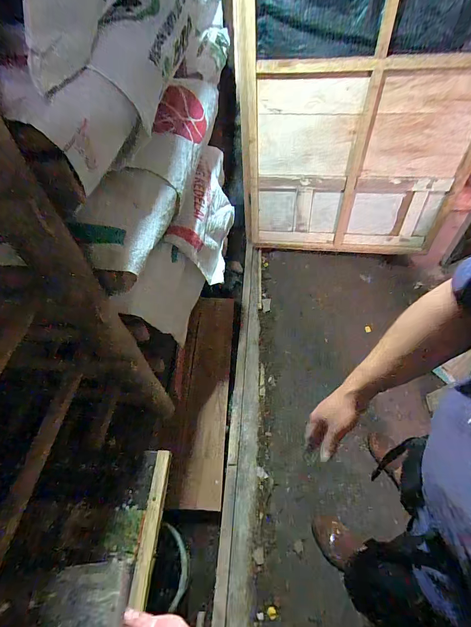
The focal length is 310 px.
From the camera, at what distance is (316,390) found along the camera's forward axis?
1544 millimetres

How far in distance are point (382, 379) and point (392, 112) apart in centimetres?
122.1

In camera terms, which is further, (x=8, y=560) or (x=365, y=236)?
(x=365, y=236)

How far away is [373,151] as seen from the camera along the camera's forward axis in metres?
1.39

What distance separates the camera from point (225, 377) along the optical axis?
1391 millimetres

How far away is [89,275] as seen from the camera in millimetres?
519

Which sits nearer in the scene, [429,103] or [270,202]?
[429,103]

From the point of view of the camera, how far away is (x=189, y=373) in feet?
4.30

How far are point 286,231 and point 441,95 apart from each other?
0.94 meters

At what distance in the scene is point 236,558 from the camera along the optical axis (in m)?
1.08

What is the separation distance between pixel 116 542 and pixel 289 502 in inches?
32.87

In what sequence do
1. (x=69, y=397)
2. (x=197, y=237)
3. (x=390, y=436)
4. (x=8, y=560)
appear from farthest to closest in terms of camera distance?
(x=390, y=436) → (x=197, y=237) → (x=69, y=397) → (x=8, y=560)

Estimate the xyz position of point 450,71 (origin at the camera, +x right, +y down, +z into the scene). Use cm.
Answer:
(74.0, -83.3, 108.1)

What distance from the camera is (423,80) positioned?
3.674ft

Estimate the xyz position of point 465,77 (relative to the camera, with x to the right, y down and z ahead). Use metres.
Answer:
(0.810, -0.834, 1.109)

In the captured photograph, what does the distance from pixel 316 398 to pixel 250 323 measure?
510mm

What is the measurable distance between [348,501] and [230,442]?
19.50 inches

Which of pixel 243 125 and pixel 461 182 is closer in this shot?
pixel 243 125

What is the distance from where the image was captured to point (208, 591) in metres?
1.00

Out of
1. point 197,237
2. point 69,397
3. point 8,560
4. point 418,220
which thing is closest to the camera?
point 8,560

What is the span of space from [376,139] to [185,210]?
102.3cm

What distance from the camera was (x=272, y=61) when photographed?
1.08 m

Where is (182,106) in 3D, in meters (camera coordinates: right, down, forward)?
(-0.120, -0.471, 0.714)
